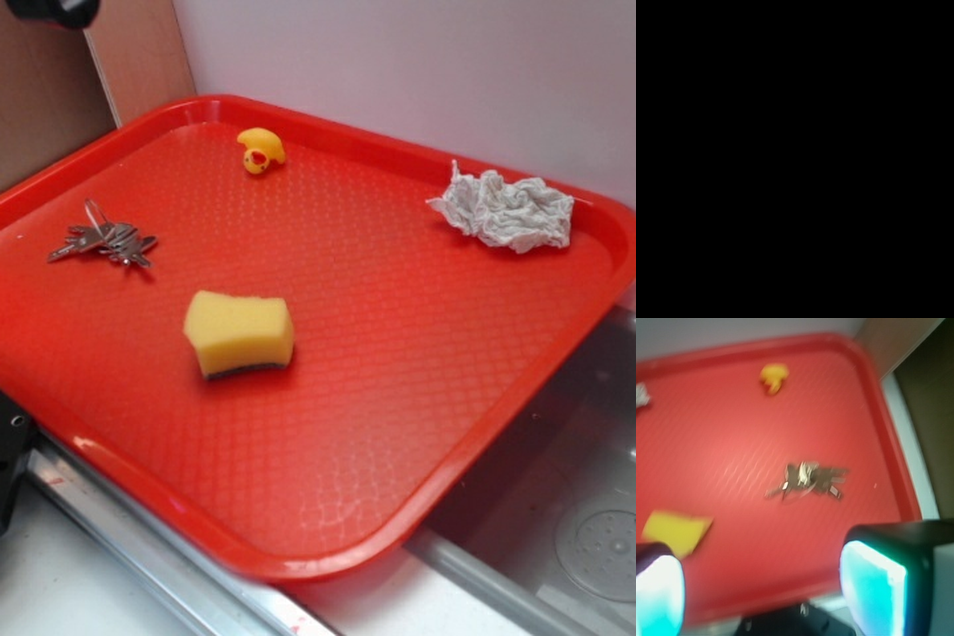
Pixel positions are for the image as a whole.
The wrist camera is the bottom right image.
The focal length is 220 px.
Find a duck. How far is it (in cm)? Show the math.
Position in the image: (773, 377)
Endpoints: (761, 369), (782, 383)
Size in pixels = √((782 - 761)² + (383 - 369)²) = 25 px
Real size ≈ 3.0 cm
Depth = focal length · real size / size in pixels = 220 · 3.0 / 25 = 26.4 cm
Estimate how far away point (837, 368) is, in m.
0.279
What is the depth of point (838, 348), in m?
0.279
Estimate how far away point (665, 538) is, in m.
0.221
